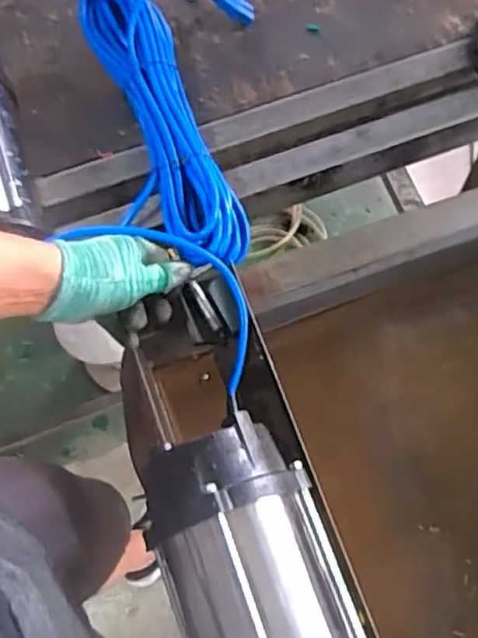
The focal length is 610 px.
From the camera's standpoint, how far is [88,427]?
4.527 ft

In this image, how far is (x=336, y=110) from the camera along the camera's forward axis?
717mm

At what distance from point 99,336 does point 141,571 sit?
471 millimetres

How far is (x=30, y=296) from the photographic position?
50.7cm

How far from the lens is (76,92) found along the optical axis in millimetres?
748

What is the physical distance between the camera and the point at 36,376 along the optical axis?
147.5 cm

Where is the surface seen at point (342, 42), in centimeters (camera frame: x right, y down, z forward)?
(12.6, -31.1, 74.1)

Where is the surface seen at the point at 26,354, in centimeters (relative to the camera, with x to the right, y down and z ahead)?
(-48.6, 10.0, 148.6)

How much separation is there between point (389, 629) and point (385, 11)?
0.76 metres

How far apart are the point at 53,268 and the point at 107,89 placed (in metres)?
0.32

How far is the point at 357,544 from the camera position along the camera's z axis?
0.77 m

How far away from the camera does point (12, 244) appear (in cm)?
49.5

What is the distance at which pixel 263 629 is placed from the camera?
16.21 inches

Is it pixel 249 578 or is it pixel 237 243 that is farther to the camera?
pixel 237 243

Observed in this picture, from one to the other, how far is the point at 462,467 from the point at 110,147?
1.916ft

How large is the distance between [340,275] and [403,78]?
0.25 meters

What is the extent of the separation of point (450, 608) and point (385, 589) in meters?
0.09

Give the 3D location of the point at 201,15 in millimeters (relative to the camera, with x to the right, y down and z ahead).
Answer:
(-37, -350, 783)

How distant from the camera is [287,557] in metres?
0.44
